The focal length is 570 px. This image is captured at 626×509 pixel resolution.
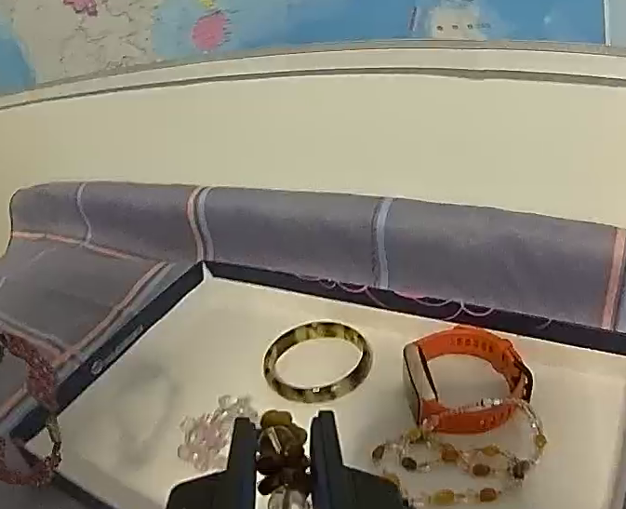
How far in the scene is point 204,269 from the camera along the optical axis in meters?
0.402

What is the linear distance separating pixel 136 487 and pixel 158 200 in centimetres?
29.4

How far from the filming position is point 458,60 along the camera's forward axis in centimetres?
32.8

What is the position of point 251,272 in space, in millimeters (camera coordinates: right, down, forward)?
(-41, 12, 382)

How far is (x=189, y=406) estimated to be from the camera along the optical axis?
0.317 m

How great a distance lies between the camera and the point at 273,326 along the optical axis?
14.36 inches

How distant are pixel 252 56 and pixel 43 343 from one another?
0.870 feet

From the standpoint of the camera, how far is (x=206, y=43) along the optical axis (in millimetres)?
413

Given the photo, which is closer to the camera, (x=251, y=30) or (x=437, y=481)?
(x=437, y=481)

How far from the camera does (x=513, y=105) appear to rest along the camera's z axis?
0.327 meters

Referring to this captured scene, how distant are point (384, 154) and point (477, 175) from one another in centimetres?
6.7

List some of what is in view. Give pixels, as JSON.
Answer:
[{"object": "purple beaded bracelet", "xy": [0, 422]}]

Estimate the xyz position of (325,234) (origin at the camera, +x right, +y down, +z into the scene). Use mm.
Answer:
(9, -15, 421)

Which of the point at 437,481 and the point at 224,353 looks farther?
the point at 224,353

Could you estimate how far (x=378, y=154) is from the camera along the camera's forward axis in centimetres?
39.5

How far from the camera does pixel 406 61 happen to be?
0.346 m

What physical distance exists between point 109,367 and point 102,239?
10.14 inches

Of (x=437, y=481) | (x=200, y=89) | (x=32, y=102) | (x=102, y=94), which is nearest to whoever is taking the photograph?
(x=437, y=481)
